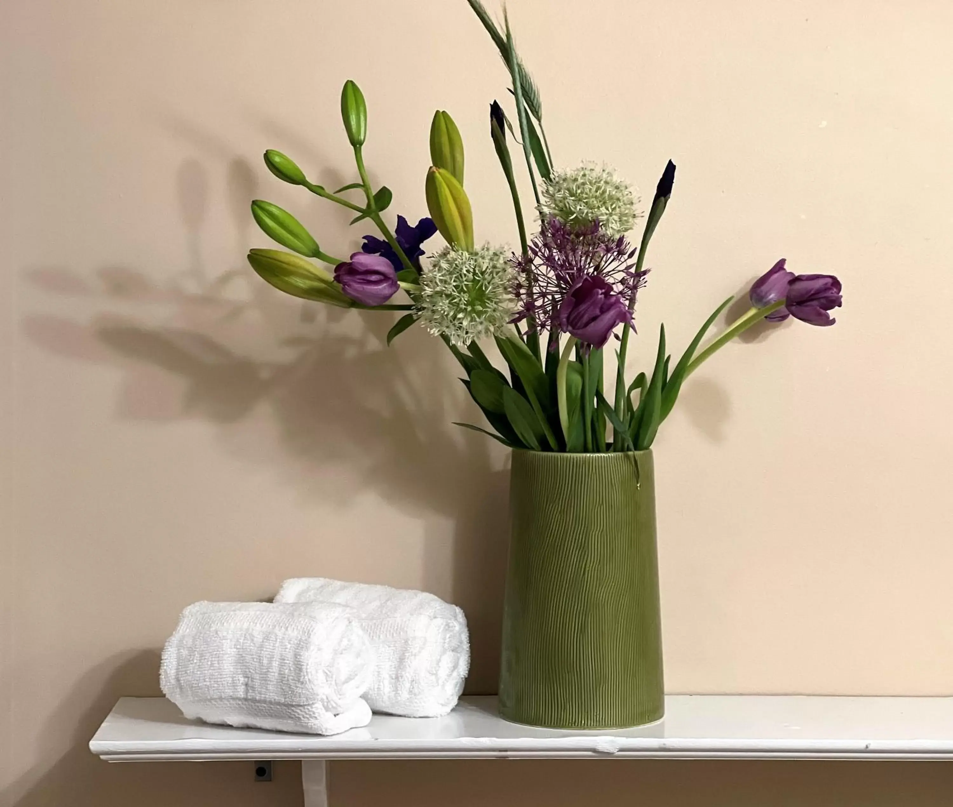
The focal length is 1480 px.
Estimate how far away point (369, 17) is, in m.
1.385
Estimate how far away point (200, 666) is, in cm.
122.3
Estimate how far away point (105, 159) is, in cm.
138.5
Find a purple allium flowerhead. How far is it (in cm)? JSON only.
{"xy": [569, 271], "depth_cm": 118.2}
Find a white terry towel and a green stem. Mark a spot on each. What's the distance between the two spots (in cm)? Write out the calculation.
White terry towel: at (270, 667), depth: about 120.2 cm
Green stem: at (626, 335), depth: about 128.6 cm
Offset in the image plane: about 40.5 cm
Depth offset = 128.6 - 120.2 = 8.4 cm
Total distance = sqrt(offset in the image plane^2 + depth offset^2) = sqrt(40.5^2 + 8.4^2) = 41.4 cm
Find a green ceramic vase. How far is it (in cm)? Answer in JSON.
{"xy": [581, 594], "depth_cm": 124.0}
